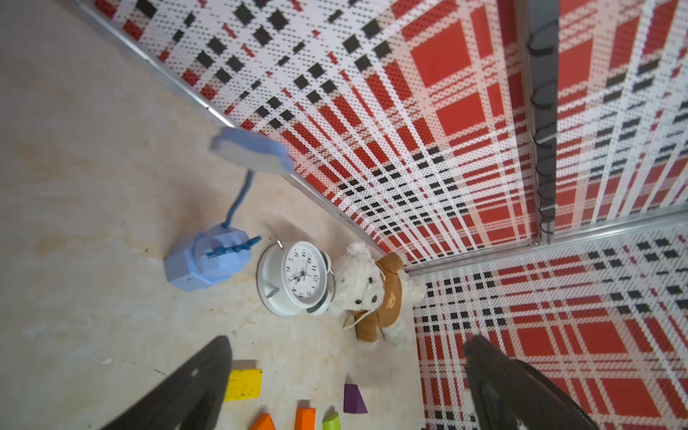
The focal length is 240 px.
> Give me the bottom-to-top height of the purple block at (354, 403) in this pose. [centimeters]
2.6 cm.
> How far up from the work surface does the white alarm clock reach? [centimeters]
5.4 cm.
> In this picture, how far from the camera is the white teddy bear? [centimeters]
47.3 cm.
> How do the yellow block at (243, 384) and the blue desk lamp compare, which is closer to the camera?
The blue desk lamp.
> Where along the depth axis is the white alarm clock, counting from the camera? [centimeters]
37.4 cm.
